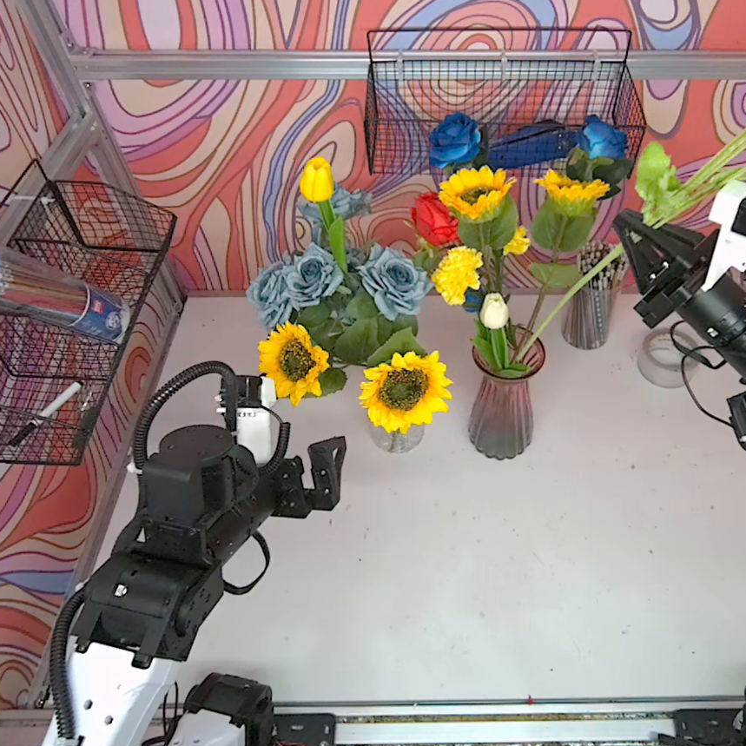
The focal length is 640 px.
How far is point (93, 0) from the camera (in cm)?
85.0
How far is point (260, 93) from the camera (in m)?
0.967
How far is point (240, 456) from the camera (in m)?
0.515
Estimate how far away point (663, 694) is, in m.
0.793
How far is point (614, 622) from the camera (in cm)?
84.7
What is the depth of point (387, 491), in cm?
96.5
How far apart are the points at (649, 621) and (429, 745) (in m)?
0.323
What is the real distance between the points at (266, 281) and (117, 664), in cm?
44.5
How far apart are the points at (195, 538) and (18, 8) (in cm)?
76.3
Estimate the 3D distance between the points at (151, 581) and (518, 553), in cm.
55.0
